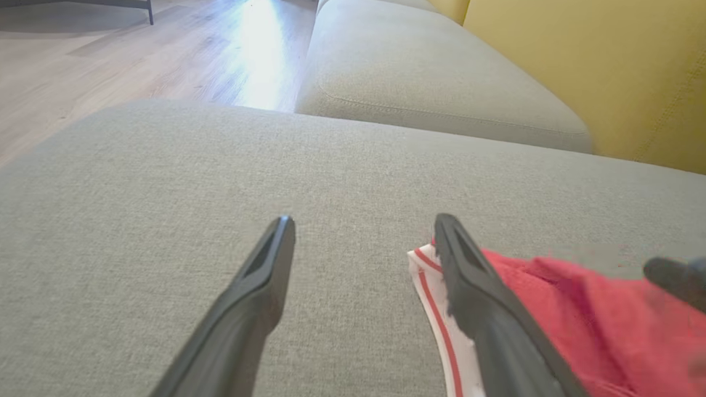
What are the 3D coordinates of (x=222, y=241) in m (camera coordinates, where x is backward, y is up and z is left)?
(-0.234, -0.028, 0.085)

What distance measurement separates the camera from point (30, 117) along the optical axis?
101.2 cm

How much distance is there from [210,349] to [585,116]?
873 millimetres

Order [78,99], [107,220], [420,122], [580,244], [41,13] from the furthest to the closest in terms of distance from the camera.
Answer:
1. [41,13]
2. [78,99]
3. [420,122]
4. [580,244]
5. [107,220]

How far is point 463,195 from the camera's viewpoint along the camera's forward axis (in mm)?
308

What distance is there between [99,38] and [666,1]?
204.3cm

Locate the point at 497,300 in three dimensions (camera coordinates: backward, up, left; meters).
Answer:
(-0.074, -0.022, -0.030)

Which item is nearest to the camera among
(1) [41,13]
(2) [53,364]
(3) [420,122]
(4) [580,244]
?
(2) [53,364]

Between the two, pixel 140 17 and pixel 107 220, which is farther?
pixel 140 17

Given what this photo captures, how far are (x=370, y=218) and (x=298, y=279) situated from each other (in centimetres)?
7.7

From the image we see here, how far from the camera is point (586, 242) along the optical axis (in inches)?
10.93

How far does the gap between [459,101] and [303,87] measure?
288 mm

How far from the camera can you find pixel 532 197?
32.2cm

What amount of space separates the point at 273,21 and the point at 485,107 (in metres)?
2.26

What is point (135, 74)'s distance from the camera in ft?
4.47

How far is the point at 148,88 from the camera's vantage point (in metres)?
1.27

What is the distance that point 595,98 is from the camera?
713 mm

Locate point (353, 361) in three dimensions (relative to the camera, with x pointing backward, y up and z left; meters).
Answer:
(-0.182, -0.084, 0.000)

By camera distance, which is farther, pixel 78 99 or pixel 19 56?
pixel 19 56

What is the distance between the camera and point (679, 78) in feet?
1.82

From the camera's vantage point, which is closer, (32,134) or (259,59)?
(32,134)

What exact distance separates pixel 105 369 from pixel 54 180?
18.3 centimetres

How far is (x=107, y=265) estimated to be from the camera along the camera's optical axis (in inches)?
8.25
